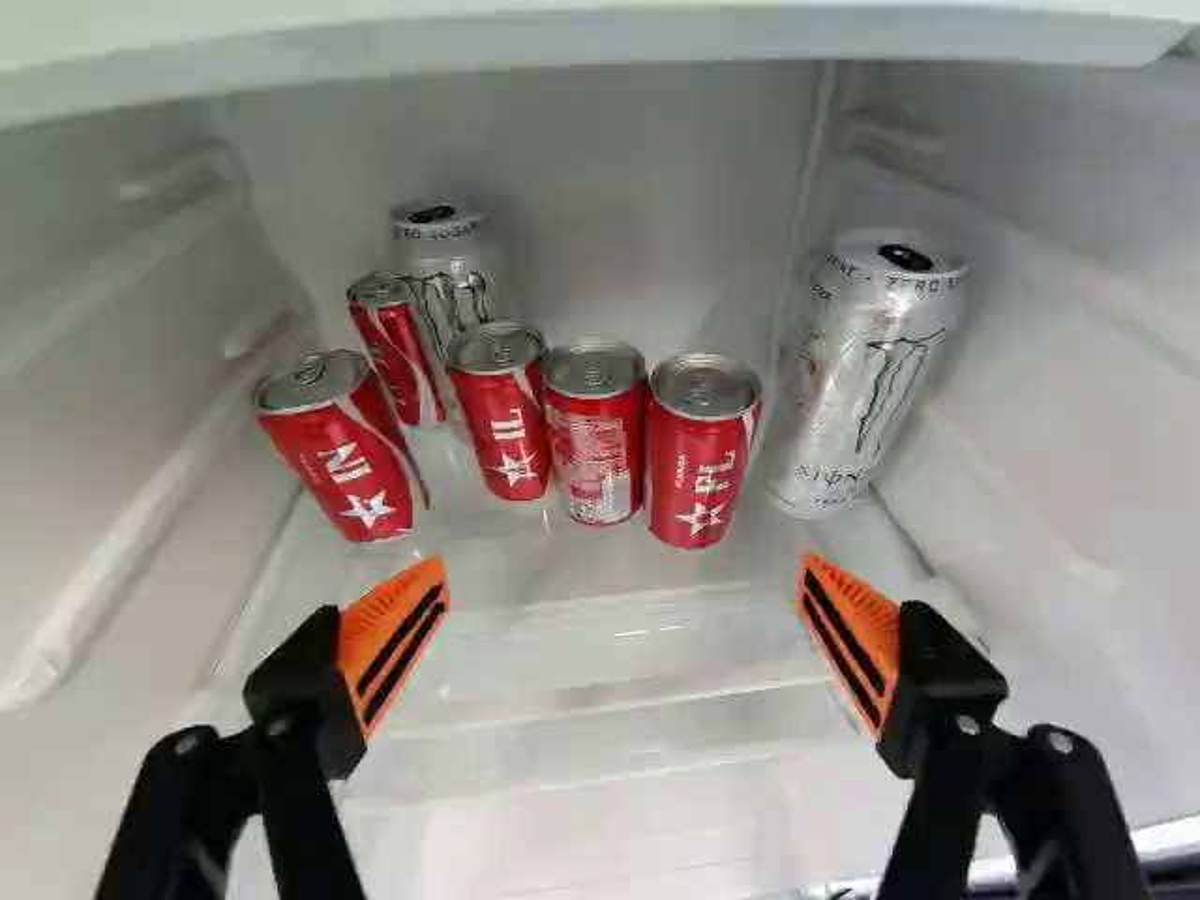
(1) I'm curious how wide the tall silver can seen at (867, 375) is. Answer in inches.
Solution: 2.3 inches
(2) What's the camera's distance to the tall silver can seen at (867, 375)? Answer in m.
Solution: 0.208 meters
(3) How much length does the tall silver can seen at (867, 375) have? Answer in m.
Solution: 0.153 meters
